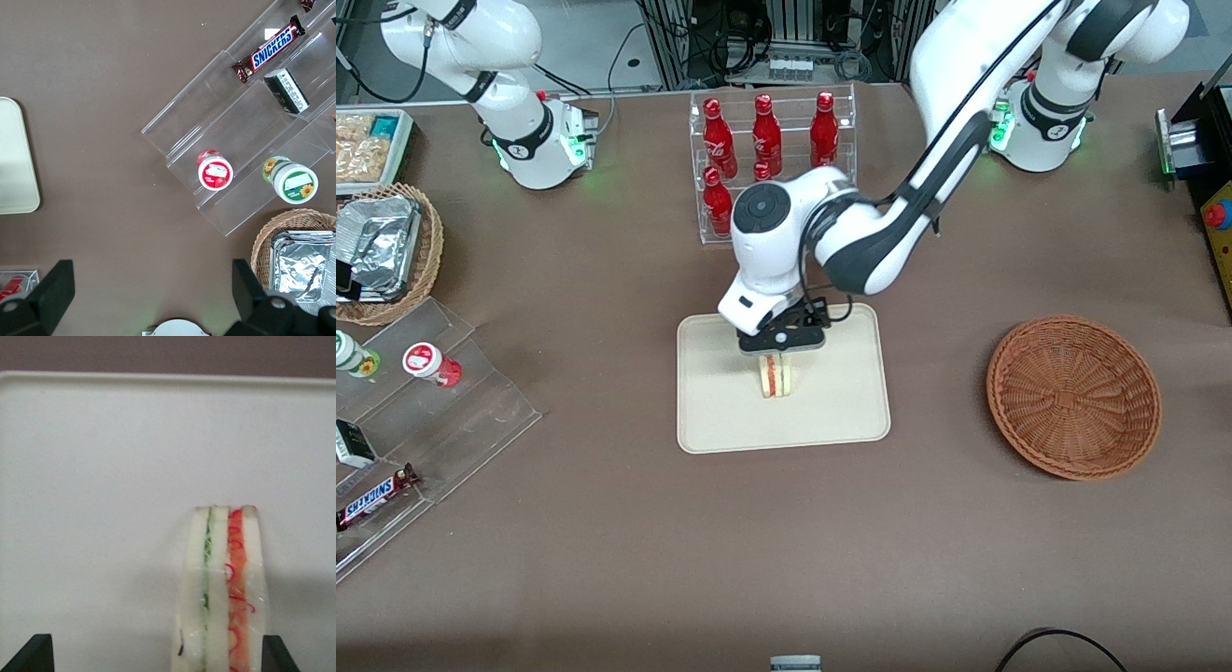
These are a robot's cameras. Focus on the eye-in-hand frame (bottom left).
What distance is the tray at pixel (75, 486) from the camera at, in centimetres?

28.3 cm

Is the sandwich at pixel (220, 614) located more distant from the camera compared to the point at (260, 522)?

no

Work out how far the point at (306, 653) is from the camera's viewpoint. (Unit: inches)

10.5 in

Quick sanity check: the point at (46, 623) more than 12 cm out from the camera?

yes

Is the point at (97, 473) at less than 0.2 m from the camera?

no

